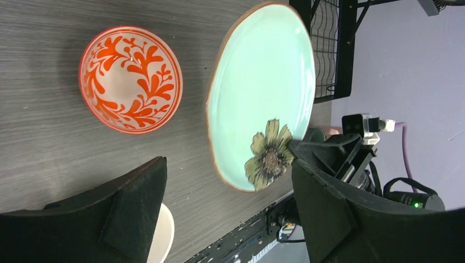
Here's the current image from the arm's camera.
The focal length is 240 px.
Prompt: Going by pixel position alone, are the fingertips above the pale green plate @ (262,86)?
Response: No.

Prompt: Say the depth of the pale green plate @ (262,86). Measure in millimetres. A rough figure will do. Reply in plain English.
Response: The pale green plate is at a depth of 246 mm.

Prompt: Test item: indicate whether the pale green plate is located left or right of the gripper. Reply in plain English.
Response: Relative to the end effector, the pale green plate falls on the right.

